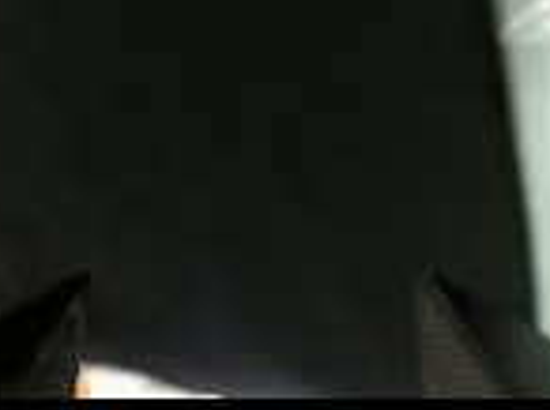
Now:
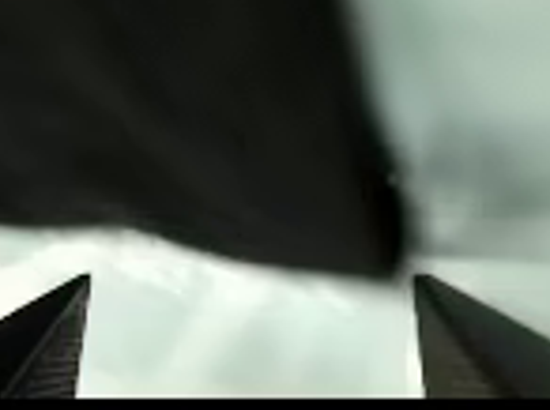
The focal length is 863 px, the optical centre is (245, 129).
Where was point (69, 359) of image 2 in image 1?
on the gripper
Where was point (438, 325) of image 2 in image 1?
on the gripper
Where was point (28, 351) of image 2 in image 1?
on the gripper
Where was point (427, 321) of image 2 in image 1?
on the gripper
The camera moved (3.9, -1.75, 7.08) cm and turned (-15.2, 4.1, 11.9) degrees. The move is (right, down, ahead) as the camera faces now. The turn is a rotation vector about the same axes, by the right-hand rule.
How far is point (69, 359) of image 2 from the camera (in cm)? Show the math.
Match in image 1: it moves with the camera, so can't triangulate
Estimated depth ~ 17.7 cm
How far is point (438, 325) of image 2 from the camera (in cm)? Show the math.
Match in image 1: it moves with the camera, so can't triangulate
Estimated depth ~ 17.6 cm
